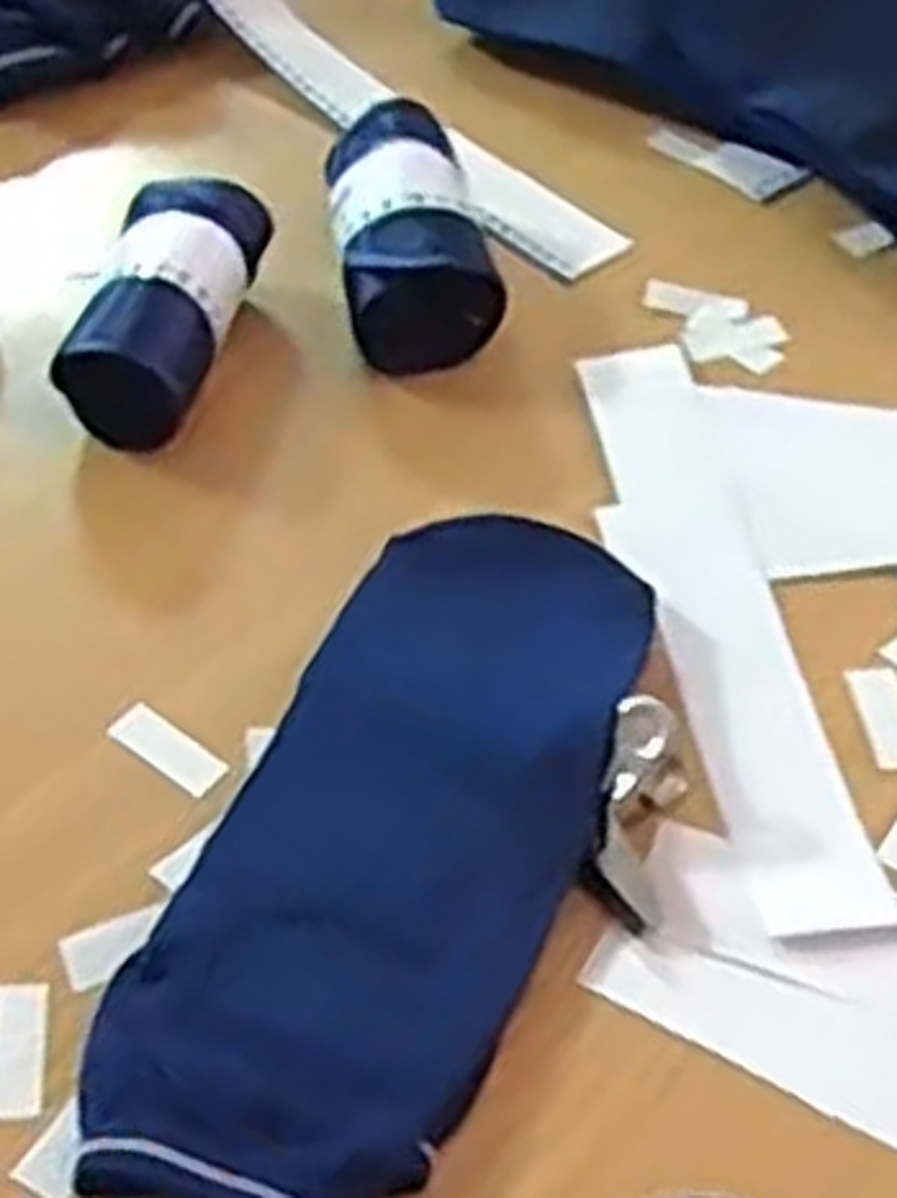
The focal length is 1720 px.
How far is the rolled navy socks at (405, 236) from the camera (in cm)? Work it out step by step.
Endpoints: (359, 114), (456, 367)
Real size ≈ 9.3 cm
Apparent size = √((456 - 359)² + (367 - 114)²) = 271 px
Distance from the camera = focal length × real size / apparent size = 1720 × 9.3 / 271 = 59.0 cm
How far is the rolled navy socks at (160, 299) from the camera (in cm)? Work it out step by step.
Endpoints: (224, 179), (95, 439)
Real size ≈ 9.5 cm
Apparent size = √((224 - 95)² + (439 - 179)²) = 290 px
Distance from the camera = focal length × real size / apparent size = 1720 × 9.5 / 290 = 56.3 cm
